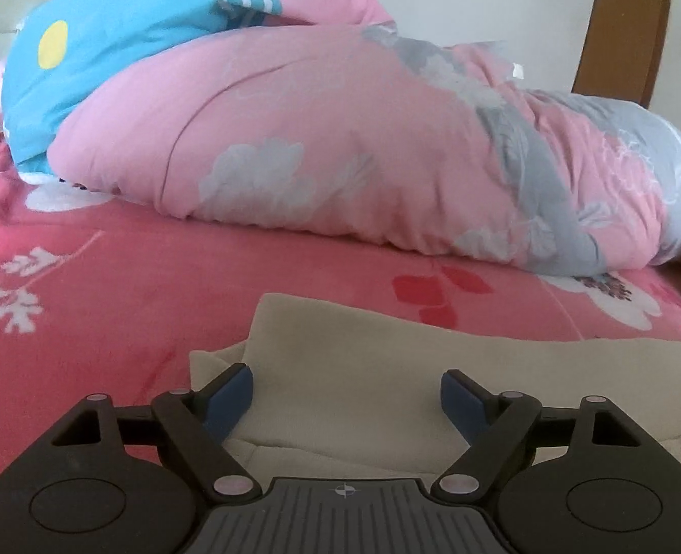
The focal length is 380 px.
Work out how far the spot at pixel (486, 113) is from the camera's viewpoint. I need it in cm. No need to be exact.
37 cm.
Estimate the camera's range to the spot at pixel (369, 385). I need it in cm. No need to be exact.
14 cm.
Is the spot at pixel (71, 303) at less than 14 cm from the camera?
No.
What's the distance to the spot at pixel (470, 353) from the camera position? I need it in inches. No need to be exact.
7 in.
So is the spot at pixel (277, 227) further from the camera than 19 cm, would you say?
Yes.
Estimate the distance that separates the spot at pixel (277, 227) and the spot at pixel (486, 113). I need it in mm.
254 mm.
